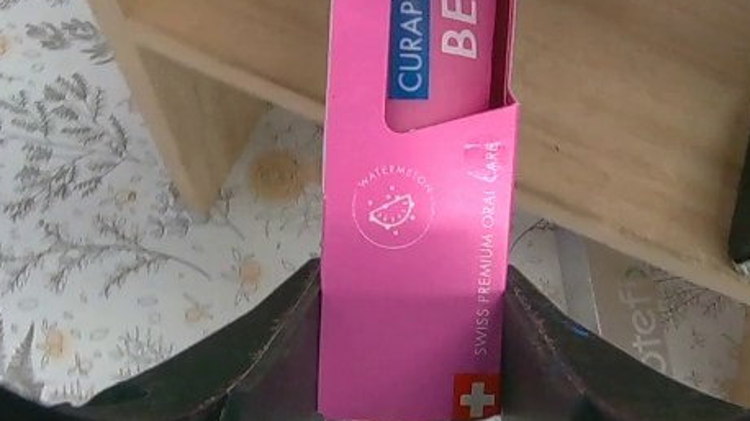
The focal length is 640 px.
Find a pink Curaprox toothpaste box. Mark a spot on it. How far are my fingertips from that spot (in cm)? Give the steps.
Where the fingertips would meet: at (412, 275), depth ≈ 14.9 cm
Pink Curaprox toothpaste box: at (421, 108), depth ≈ 13.1 cm
Ahead = object depth - fingertip depth = 13.1 - 14.9 = -1.8 cm
Right of the fingertips ≈ 0.2 cm
Down from the fingertips ≈ -3.6 cm
Total distance = √(ahead² + right² + down²) = √((-1.8)² + 0.2² + (-3.6)²) = 4.0 cm
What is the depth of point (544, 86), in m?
0.23
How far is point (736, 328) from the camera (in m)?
0.45
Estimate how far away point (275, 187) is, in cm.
42.7
